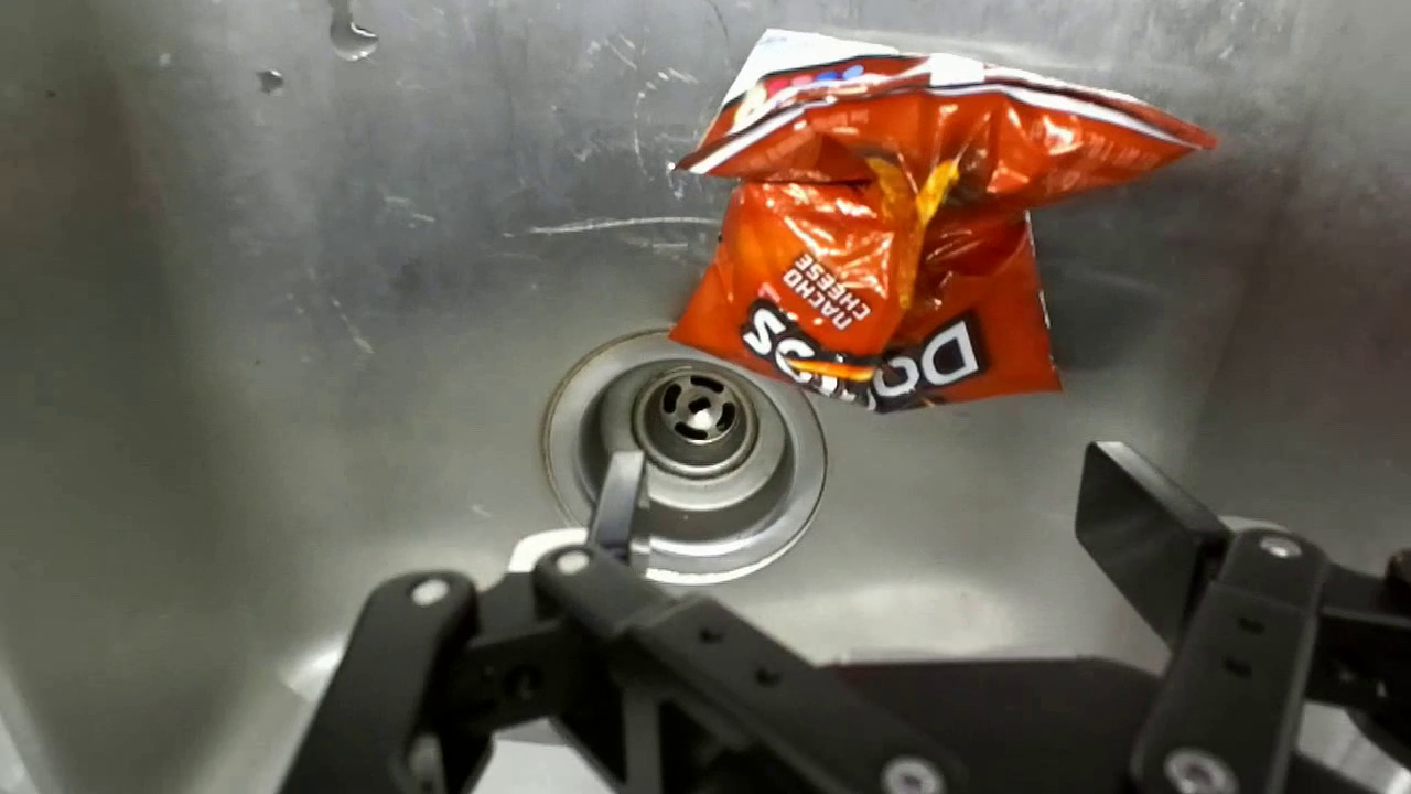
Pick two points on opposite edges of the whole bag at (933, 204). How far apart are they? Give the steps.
Physical size: about 10.4 cm
Opposite edges: (885, 412), (967, 57)
Size in pixels = sqrt((967 - 885)^2 + (412 - 57)^2) = 364 px
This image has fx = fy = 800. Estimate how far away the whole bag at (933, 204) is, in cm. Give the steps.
Depth = focal length * physical size / size in pixels = 800 * 10.4 / 364 = 22.9 cm
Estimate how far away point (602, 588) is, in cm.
10.6
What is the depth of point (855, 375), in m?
0.234
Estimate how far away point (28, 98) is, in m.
0.229
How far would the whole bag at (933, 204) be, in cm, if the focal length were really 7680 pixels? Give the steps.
Depth = focal length * physical size / size in pixels = 7680 * 10.4 / 364 = 219.4 cm
